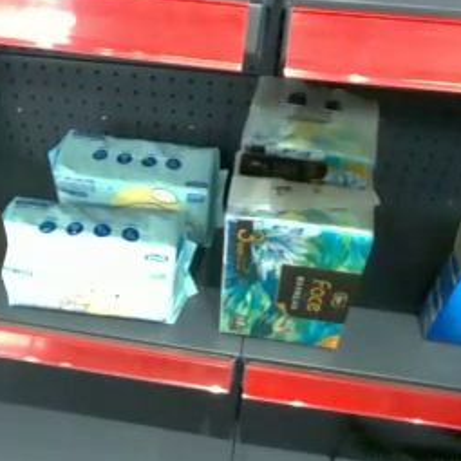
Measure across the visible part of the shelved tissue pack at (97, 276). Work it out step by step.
True span ~ 11.7 cm
Edges: (94, 314), (104, 207)
Apparent span = sqrt((104 - 94)**2 + (314 - 207)**2) = 107 px
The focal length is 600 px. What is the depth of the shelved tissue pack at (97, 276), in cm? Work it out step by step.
Distance from the camera = focal length * true span / apparent span = 600 * 11.7 / 107 = 65.6 cm
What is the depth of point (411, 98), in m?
0.693
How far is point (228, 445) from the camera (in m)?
0.946
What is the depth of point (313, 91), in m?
0.649
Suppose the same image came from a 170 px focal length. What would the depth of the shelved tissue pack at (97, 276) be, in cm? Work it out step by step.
Distance from the camera = focal length * true span / apparent span = 170 * 11.7 / 107 = 18.6 cm
